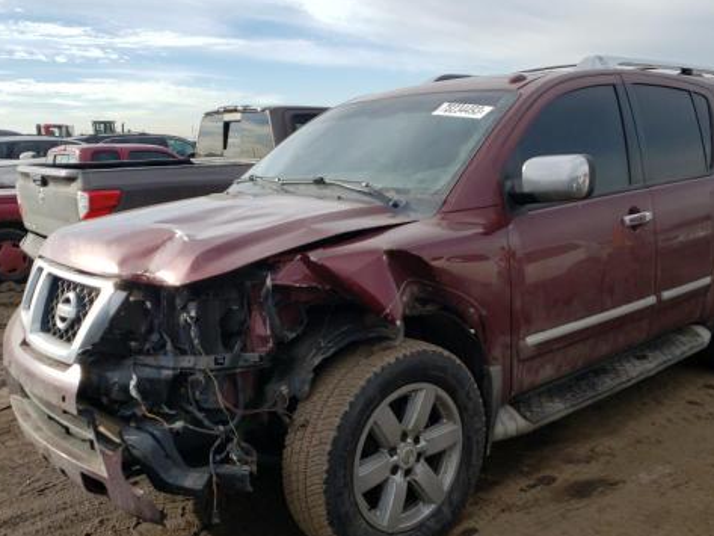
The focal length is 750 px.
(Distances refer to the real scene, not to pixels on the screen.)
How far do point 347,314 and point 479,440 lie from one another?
2.54 feet

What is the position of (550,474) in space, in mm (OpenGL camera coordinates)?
(948, -1015, -3598)

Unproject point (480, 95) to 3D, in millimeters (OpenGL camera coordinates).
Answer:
(607, 841, -3692)

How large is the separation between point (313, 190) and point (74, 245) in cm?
110

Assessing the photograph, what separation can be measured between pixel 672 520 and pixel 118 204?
4.66 meters

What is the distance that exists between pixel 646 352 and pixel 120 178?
4.25 meters

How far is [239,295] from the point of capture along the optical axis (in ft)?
8.86

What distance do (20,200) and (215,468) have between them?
5.32m

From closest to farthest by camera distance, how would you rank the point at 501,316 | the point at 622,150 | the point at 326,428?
the point at 326,428
the point at 501,316
the point at 622,150

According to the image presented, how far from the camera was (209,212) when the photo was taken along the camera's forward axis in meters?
3.25

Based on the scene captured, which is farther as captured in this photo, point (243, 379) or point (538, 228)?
point (538, 228)

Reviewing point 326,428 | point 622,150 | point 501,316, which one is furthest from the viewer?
point 622,150

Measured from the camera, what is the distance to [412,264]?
293 cm

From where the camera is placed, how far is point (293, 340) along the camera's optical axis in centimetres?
284

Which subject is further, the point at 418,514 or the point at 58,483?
the point at 58,483

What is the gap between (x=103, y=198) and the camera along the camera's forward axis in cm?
598

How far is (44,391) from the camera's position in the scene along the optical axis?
9.03ft

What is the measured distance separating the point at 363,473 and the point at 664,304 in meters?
2.32

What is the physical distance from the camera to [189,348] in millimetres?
2630

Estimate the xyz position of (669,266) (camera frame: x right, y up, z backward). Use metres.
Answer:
(1.75, 0.01, -4.13)

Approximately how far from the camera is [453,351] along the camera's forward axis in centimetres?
324

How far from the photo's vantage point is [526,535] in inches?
120

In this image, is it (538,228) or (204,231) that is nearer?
(204,231)
